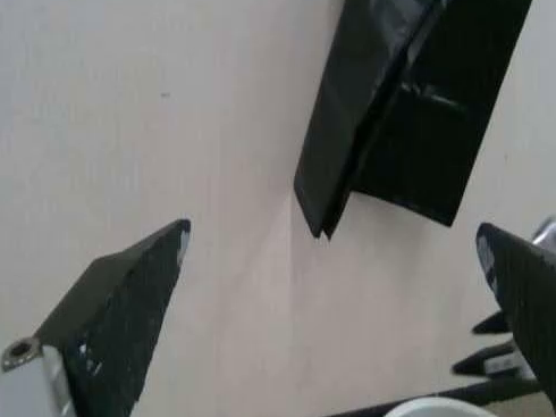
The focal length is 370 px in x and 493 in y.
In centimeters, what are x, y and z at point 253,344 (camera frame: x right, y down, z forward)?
(-3.7, 15.9, 56.7)

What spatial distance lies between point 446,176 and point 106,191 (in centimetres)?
42.0

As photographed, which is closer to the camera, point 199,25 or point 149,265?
point 149,265

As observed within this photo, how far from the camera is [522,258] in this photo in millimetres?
98

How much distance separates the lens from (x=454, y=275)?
61.9cm

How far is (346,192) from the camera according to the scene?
39.6 cm

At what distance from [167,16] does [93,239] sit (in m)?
0.214

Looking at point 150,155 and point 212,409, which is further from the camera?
point 212,409

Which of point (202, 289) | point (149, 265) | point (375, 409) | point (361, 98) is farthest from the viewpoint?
point (375, 409)

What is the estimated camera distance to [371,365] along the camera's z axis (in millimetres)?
649

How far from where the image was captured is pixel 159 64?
400mm

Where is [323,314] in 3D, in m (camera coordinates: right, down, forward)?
(0.074, 0.127, 0.578)

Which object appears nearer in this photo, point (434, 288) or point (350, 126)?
point (350, 126)

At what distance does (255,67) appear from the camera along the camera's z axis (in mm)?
424

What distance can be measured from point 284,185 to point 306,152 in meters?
0.049

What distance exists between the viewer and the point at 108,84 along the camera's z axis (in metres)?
0.395

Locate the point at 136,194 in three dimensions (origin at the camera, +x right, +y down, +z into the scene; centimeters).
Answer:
(-16.5, -1.1, 44.5)

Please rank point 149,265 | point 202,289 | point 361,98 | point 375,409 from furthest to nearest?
1. point 375,409
2. point 202,289
3. point 361,98
4. point 149,265

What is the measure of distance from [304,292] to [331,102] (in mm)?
233

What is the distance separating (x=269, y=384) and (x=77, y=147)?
1.274ft

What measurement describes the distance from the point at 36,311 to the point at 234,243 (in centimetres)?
24.9

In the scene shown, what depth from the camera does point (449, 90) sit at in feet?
1.441

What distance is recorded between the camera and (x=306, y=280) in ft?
1.798
